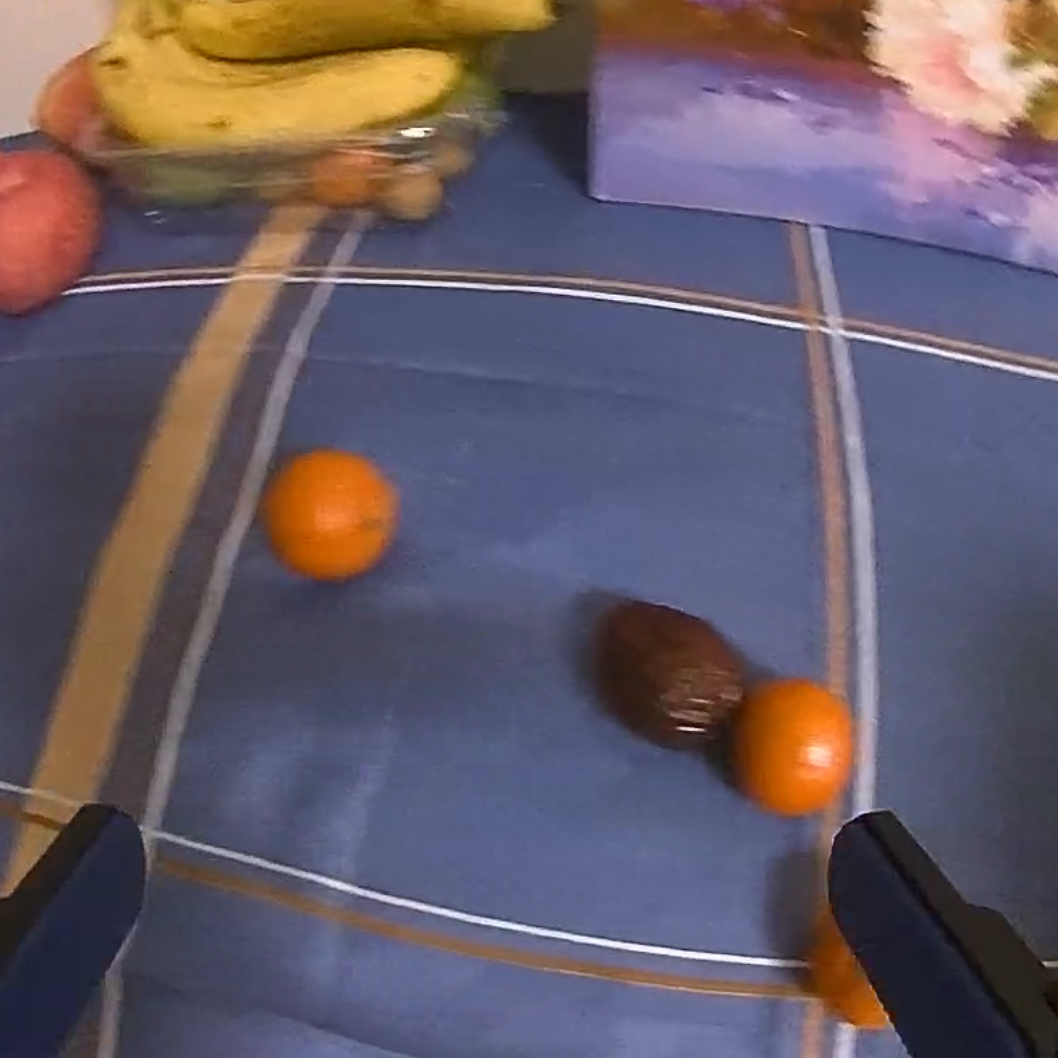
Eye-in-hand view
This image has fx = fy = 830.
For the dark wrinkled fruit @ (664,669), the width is 4.1 cm.
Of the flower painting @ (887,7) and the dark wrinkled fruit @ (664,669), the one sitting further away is the flower painting.
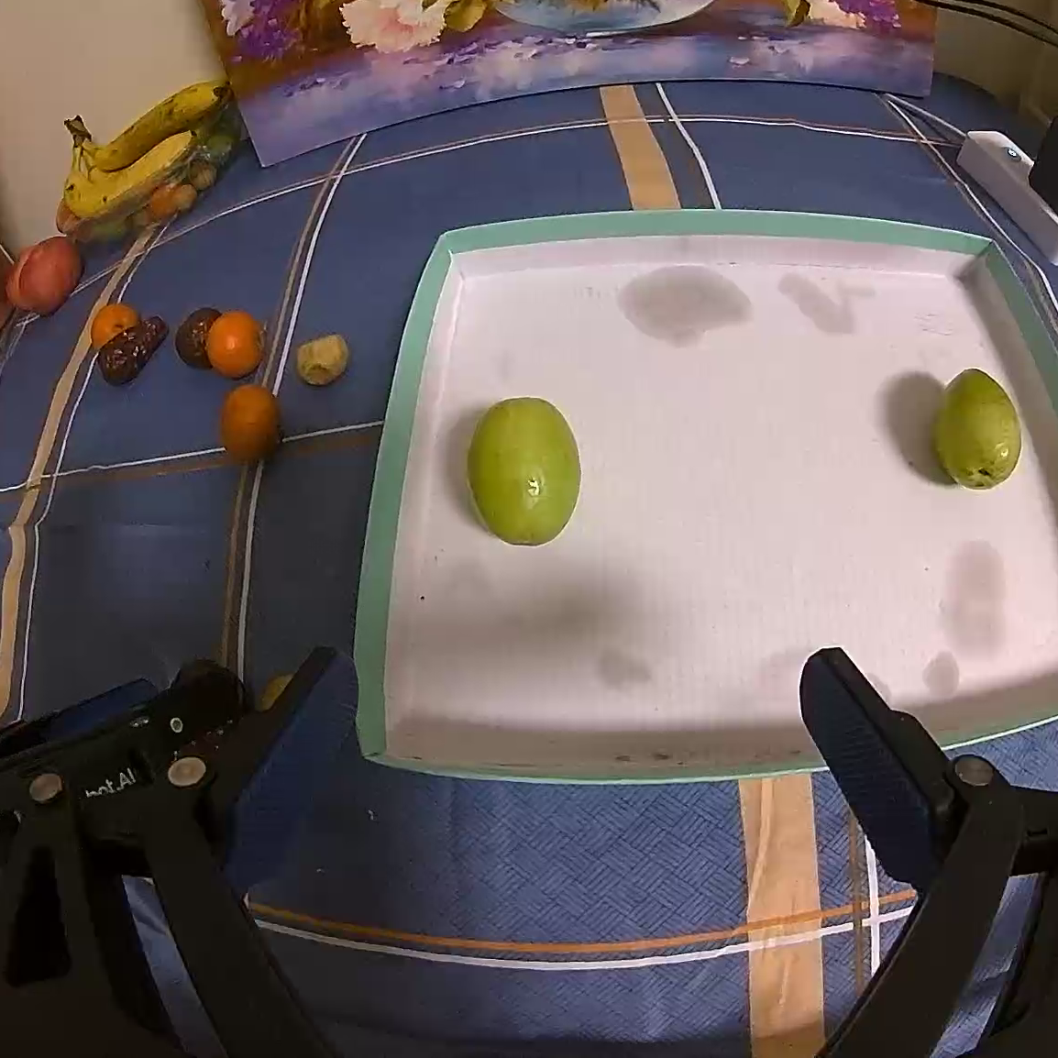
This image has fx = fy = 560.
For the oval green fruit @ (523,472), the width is 3.7 cm.
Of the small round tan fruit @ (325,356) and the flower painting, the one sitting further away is the flower painting.
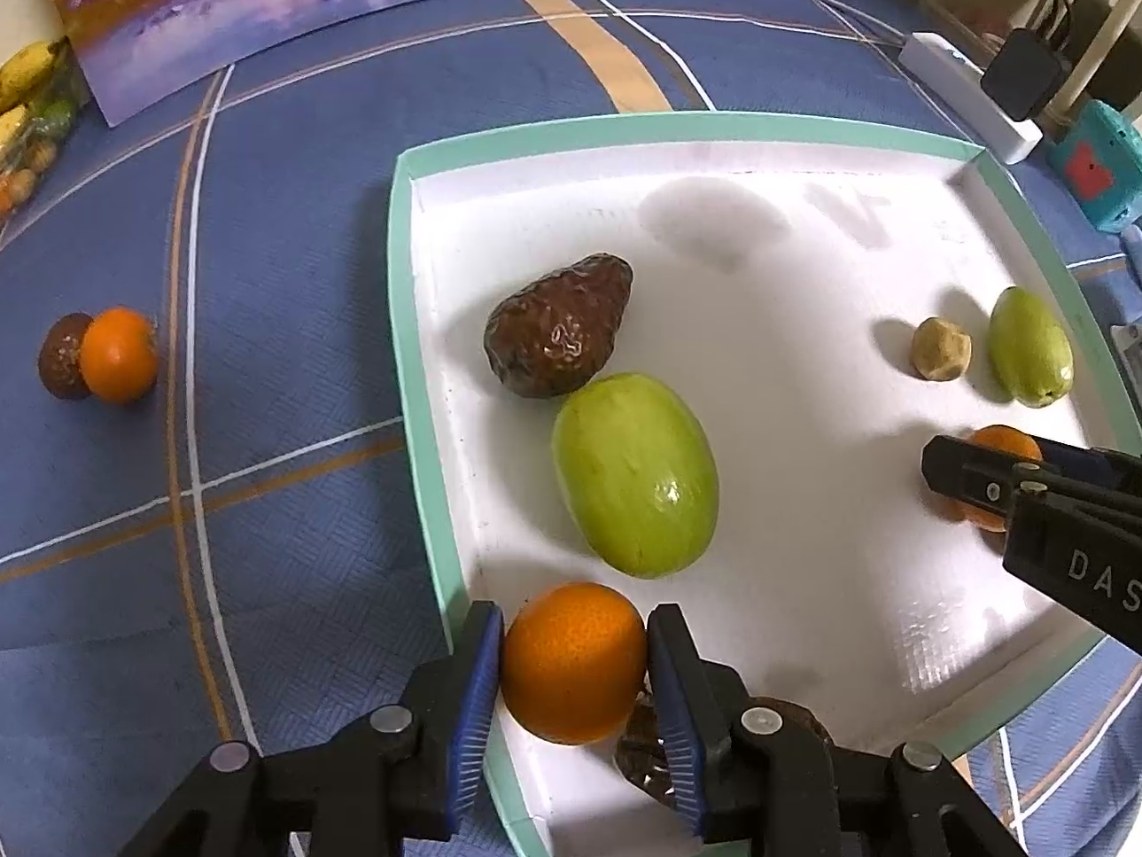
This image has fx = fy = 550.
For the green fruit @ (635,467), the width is 3.6 cm.
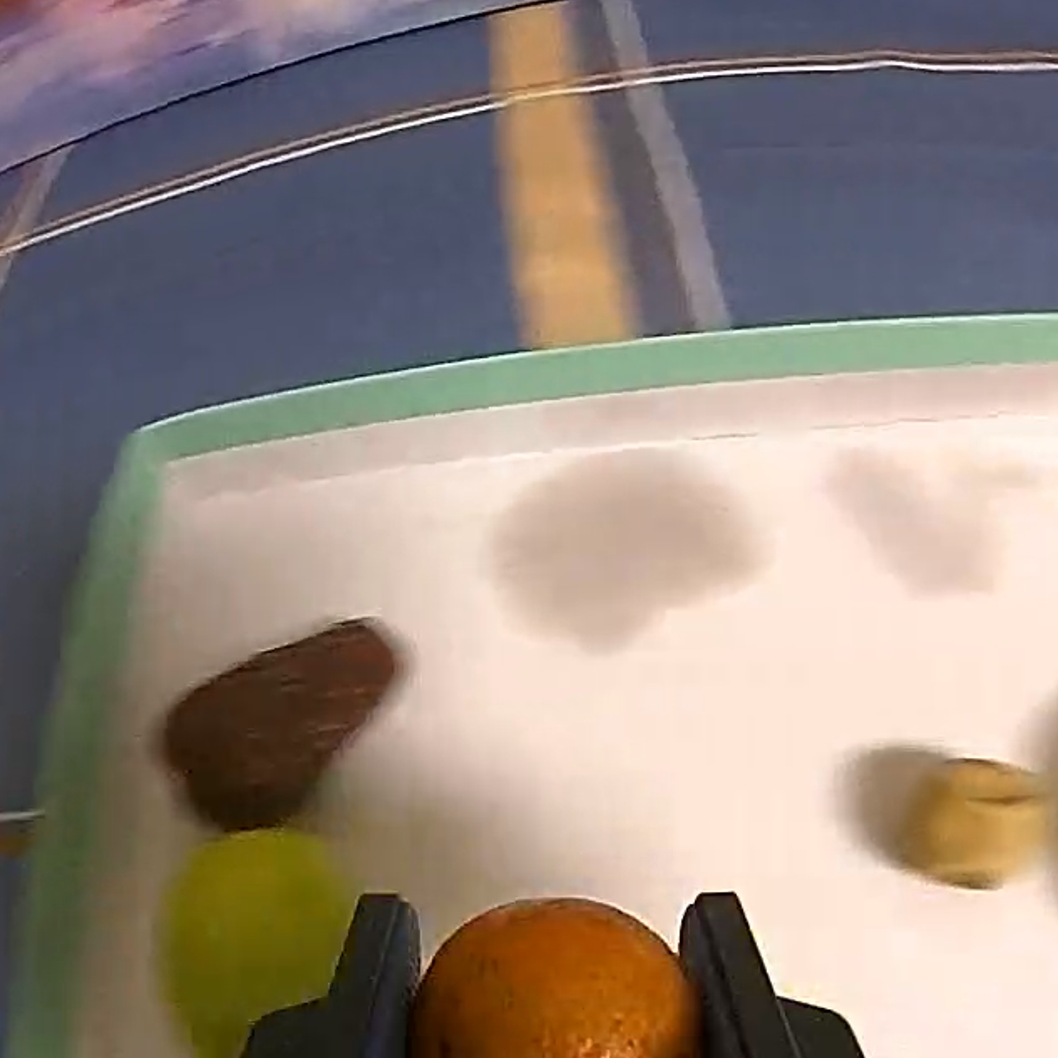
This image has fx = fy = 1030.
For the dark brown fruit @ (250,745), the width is 2.7 cm.
